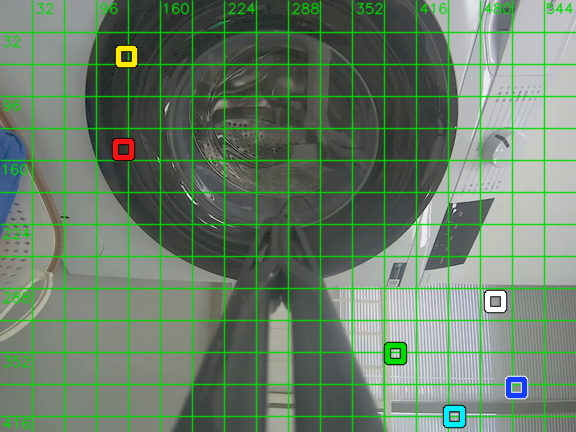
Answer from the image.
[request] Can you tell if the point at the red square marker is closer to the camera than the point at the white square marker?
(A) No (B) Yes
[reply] (B) Yes
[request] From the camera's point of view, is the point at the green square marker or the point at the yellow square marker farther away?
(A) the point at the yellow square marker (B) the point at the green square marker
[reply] (B) the point at the green square marker
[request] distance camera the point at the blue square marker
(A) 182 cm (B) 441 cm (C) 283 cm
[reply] (A) 182 cm
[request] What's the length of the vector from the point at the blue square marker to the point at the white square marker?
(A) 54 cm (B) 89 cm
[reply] (A) 54 cm
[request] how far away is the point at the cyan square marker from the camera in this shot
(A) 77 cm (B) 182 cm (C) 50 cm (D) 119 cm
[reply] (B) 182 cm
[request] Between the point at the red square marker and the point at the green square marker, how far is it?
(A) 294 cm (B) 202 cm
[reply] (B) 202 cm
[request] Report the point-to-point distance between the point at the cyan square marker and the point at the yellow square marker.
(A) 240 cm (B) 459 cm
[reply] (A) 240 cm
